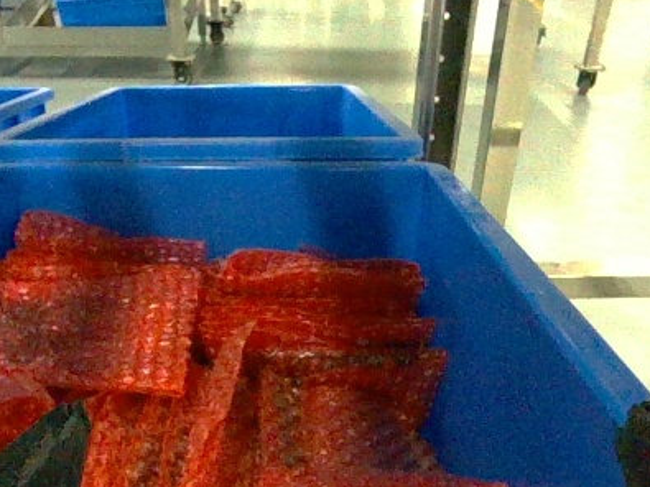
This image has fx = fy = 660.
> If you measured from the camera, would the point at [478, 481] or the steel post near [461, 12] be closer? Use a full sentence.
Between the point at [478, 481] and the steel post near [461, 12], the one that comes first in depth is the point at [478, 481].
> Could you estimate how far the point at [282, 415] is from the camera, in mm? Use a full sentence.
Seen from the camera, the point at [282, 415] lies at a depth of 358 millimetres.
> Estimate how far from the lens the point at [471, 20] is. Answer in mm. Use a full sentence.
From the viewpoint of this photo, the point at [471, 20] is 753 millimetres away.
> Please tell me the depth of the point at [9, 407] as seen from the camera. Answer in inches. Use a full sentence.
Seen from the camera, the point at [9, 407] lies at a depth of 11.7 inches.
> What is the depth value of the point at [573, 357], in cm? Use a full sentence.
From the lens, the point at [573, 357] is about 23.6 centimetres away.
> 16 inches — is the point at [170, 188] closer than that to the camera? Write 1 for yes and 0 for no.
0
